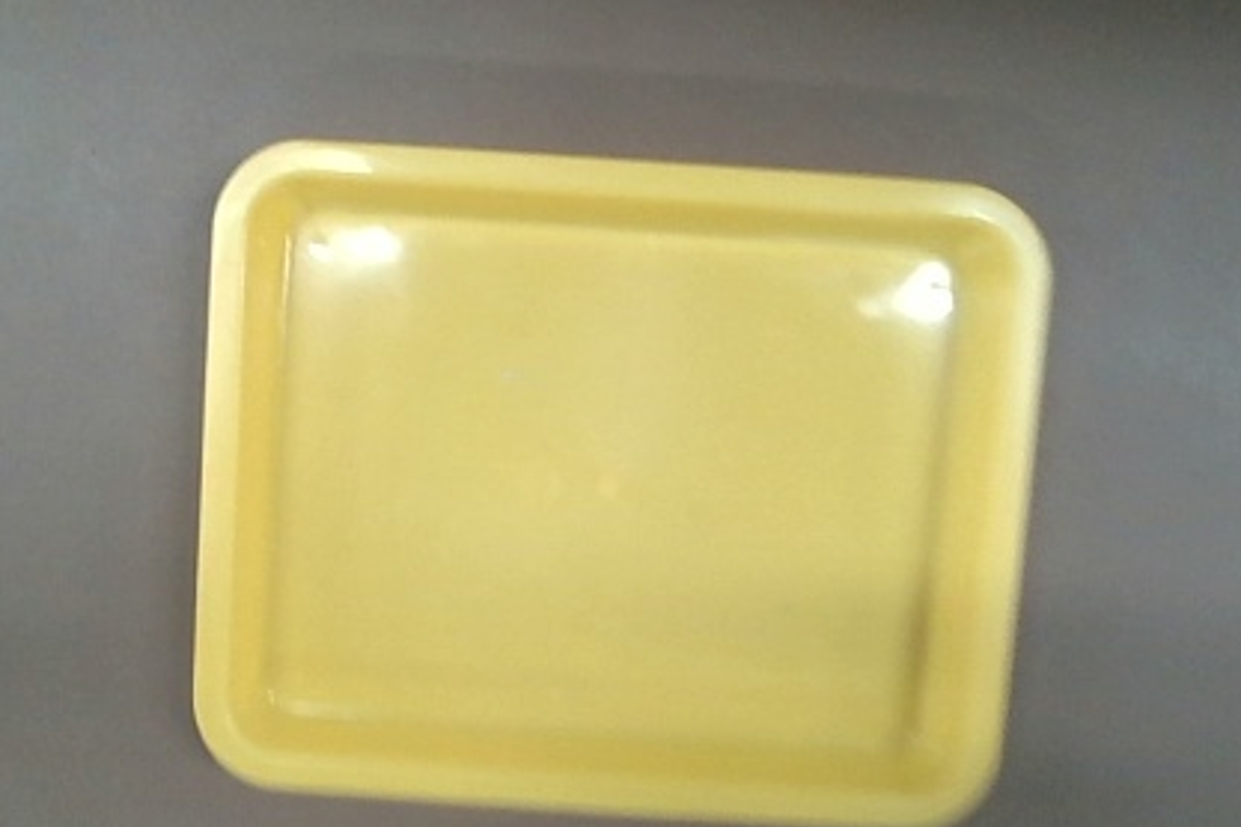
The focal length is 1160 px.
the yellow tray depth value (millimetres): 494
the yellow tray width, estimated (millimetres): 339
